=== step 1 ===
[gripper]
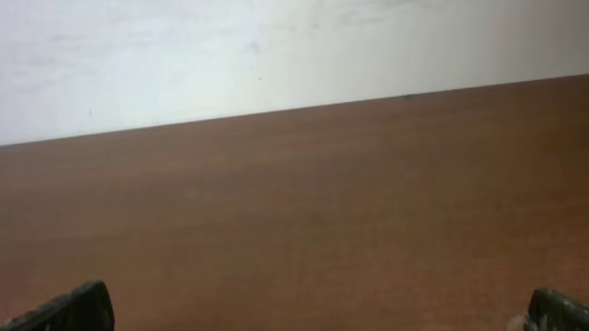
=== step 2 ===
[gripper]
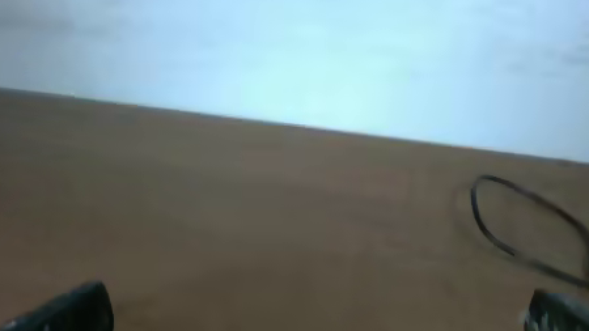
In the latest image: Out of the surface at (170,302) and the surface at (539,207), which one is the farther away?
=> The farther one is the surface at (539,207).
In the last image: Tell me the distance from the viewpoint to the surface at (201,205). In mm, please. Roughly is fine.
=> The depth is 484 mm.
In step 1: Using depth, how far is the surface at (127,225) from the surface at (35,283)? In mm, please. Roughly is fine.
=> About 90 mm, straight-line.
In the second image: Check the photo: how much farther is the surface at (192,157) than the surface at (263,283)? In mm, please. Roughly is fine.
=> Around 196 mm deeper.
